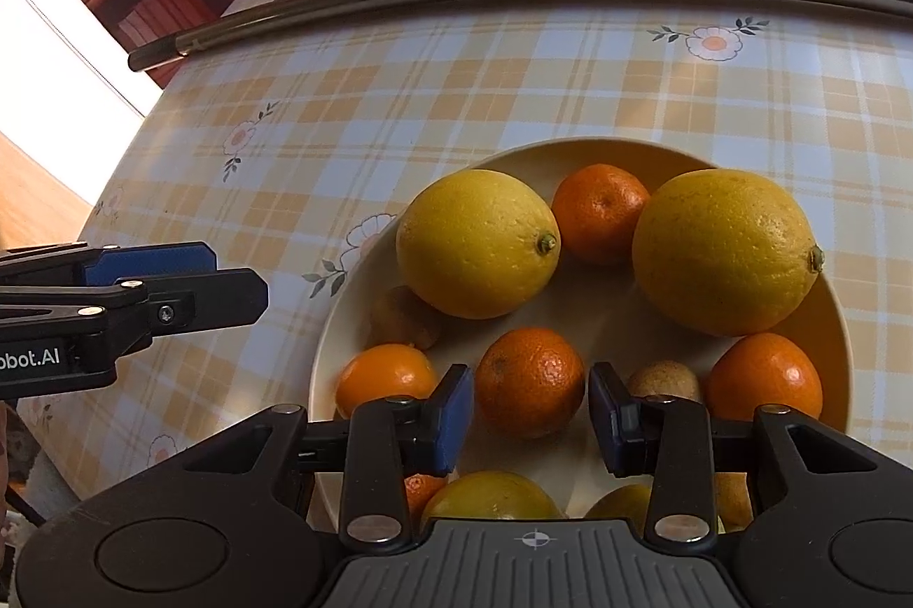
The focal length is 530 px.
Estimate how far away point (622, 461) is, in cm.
9.7
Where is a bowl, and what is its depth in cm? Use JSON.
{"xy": [597, 306], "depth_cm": 20.0}
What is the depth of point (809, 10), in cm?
25.2
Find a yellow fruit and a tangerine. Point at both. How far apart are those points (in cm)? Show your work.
Yellow fruit: pixel (477, 236), depth: about 17.0 cm
Tangerine: pixel (531, 375), depth: about 14.2 cm
Gap in the image plane: about 4.3 cm
Depth gap = 17.0 - 14.2 = 2.8 cm
Total distance = sqrt(gap in the image plane^2 + depth gap^2) = sqrt(4.3^2 + 2.8^2) = 5.1 cm
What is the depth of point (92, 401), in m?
0.258
